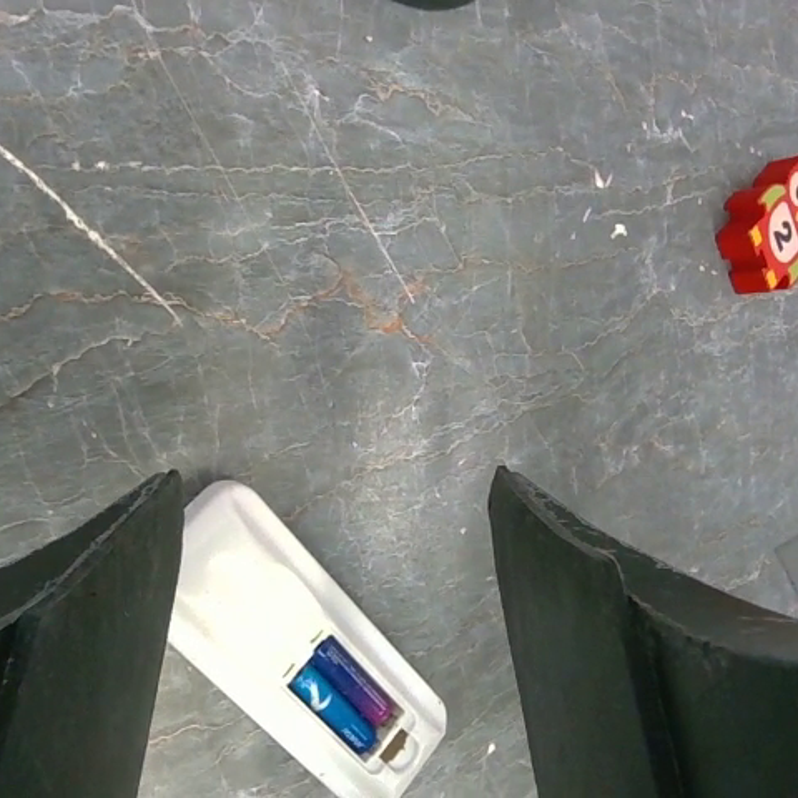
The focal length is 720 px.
(1) can u tell if the blue battery seen at [308, 685] is left or right of gripper
Answer in JSON.
Solution: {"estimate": "left"}
(2) In this picture, how far from the camera is the blue battery seen at [308, 685] (millimetres)? Answer in JSON.
Solution: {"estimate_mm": 229}
